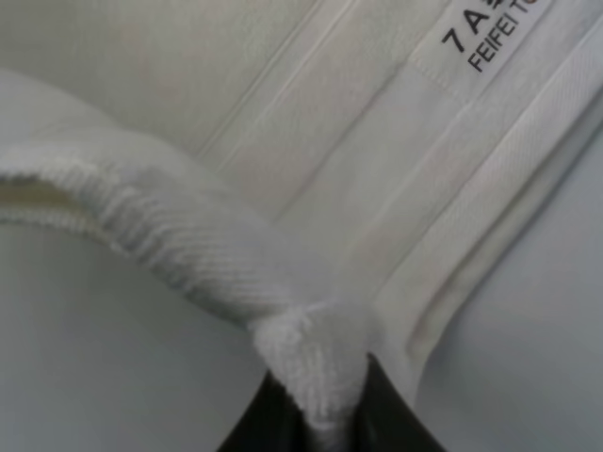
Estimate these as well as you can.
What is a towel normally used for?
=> Drying or wiping things
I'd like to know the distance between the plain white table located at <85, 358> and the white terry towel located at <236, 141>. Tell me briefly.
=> Just about 4.0 inches.
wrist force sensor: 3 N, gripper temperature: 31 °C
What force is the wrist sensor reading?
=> The wrist force sensor is reading 3 N.
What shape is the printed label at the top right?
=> Rectangular
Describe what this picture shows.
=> A dark gripper at the bottom edge is pinching a raised fold of whitish cloth, with a printed label on the fabric at the top right and a plain pale surface underneath.
